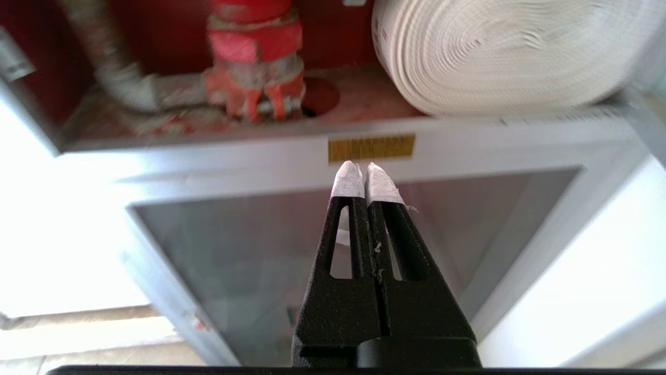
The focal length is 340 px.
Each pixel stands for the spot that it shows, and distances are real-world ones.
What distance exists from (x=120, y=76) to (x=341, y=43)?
0.259 meters

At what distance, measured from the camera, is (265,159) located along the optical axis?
350 millimetres

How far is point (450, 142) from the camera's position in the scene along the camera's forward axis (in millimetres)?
356

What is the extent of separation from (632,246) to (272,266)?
1.626 ft

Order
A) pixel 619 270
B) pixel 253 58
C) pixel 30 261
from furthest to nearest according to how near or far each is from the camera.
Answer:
1. pixel 30 261
2. pixel 619 270
3. pixel 253 58

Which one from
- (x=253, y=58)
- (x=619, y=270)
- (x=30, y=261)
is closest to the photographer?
(x=253, y=58)

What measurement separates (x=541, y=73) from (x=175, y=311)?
2.102 ft

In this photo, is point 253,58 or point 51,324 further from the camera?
point 51,324

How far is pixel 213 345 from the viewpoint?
0.713m

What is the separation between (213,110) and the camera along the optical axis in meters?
0.385

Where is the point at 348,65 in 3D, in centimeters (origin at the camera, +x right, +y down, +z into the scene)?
(1.9, -16.7, 45.8)

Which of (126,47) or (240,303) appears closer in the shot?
(126,47)

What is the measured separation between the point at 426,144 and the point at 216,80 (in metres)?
0.235

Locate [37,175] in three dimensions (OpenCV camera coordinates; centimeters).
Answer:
(-30.3, -1.3, 33.9)

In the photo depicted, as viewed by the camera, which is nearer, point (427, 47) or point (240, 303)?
point (427, 47)

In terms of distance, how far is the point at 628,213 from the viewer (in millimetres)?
441

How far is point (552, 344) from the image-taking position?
0.613m

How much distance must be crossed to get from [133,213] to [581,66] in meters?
0.518

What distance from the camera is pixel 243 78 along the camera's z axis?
33.7cm

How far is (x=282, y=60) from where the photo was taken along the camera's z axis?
335mm

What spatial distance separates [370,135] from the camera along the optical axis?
1.112ft

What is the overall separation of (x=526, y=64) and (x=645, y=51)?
122mm

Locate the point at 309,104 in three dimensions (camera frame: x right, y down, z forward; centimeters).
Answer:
(-3.0, -9.9, 39.6)
